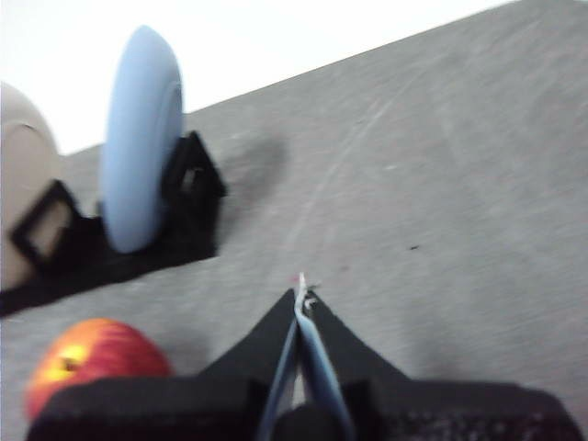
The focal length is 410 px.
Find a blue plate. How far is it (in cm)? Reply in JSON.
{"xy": [143, 132], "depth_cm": 29.5}
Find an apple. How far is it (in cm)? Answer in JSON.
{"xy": [98, 348], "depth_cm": 22.8}
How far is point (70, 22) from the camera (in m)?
0.669
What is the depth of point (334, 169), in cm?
43.2
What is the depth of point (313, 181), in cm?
42.7
